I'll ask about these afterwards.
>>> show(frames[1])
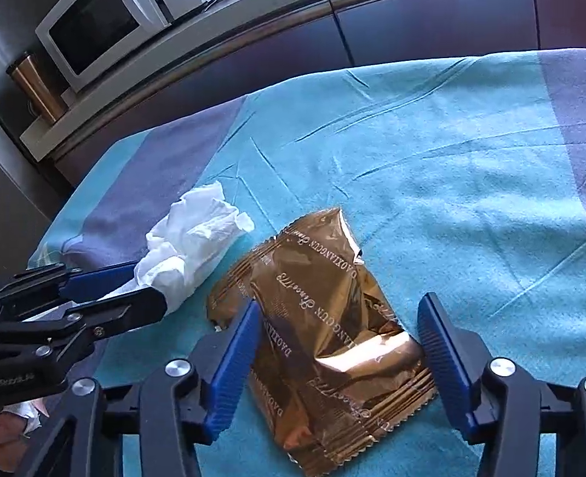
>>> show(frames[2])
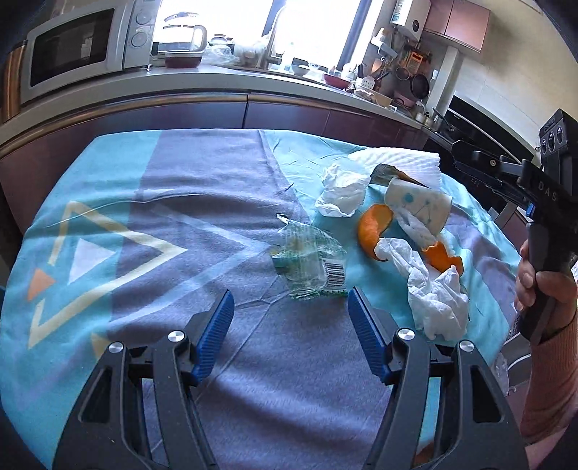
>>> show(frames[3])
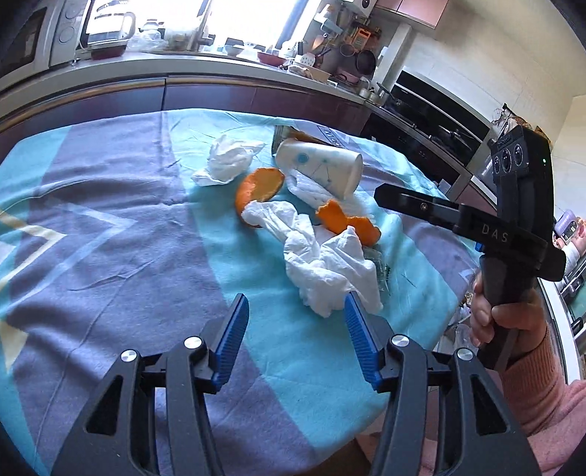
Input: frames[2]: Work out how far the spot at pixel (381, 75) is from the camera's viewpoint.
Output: Approx. 50.3 in
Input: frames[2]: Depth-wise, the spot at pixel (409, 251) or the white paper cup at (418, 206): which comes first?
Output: The spot at pixel (409, 251)
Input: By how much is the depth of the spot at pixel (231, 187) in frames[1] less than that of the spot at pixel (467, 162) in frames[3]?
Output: 39.4 in
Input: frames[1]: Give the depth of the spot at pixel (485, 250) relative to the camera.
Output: Approx. 4.8 in
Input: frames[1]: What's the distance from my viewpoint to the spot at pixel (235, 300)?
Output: Approx. 5.8 in
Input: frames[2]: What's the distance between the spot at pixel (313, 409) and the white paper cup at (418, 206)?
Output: Approx. 8.8 in
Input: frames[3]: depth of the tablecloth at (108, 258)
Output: Approx. 4.7 in
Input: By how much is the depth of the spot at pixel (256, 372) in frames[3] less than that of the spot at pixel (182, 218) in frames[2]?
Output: 2.4 in
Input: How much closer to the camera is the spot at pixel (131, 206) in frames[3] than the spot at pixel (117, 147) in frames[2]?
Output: 2.6 in
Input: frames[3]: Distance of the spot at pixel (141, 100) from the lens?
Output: Approx. 15.5 in
